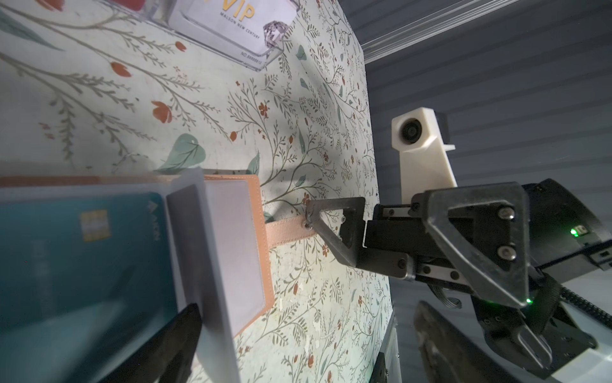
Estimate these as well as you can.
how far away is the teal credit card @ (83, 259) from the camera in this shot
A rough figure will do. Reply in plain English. Close to 81 millimetres.
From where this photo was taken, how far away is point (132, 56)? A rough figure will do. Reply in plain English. Close to 116 millimetres.
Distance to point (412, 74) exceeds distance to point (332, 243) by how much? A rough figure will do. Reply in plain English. It's 431 millimetres deeper.
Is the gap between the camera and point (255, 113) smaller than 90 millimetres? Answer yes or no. No.
